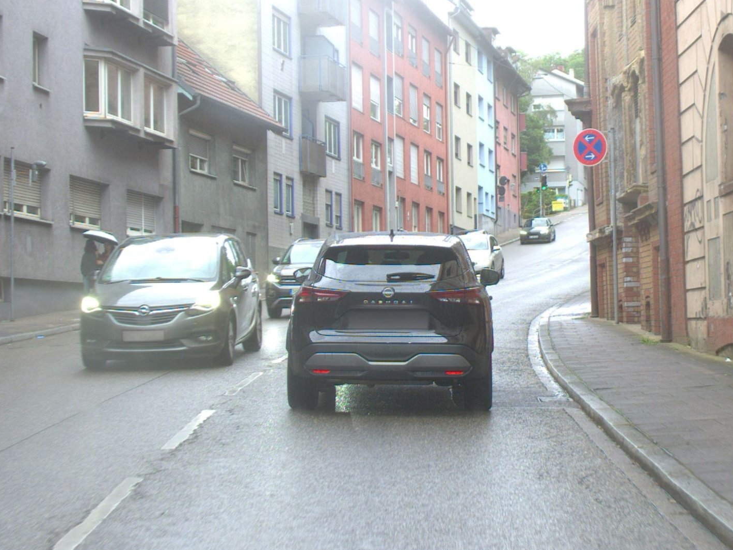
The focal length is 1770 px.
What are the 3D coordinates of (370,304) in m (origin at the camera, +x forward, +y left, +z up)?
(14.66, -0.04, -0.25)

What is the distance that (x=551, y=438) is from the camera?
13956mm

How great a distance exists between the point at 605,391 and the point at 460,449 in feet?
13.4

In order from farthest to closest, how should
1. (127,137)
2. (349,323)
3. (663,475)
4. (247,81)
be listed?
(247,81), (127,137), (349,323), (663,475)

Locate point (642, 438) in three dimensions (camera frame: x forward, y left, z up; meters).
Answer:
(13.11, -2.05, -1.20)

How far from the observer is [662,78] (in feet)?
80.8

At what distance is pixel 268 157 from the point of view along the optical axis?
55.8 metres

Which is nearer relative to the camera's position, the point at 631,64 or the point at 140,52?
the point at 631,64

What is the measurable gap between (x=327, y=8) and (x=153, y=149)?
18248 mm

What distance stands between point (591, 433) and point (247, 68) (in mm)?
44250

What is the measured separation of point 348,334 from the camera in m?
14.7

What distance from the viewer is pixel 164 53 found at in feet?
151

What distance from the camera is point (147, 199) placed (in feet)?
148

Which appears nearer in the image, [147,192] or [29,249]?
[29,249]

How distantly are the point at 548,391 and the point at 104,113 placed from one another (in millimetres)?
25155

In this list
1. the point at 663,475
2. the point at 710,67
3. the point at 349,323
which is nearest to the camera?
the point at 663,475

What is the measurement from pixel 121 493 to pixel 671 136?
15.3m

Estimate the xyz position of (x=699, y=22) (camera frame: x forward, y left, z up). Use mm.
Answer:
(22065, -4157, 3134)

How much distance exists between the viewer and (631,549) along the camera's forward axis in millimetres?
8882

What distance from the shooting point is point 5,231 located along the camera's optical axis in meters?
35.0

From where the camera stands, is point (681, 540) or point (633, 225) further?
point (633, 225)

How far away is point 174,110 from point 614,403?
3214cm

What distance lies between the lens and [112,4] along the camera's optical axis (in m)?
41.4
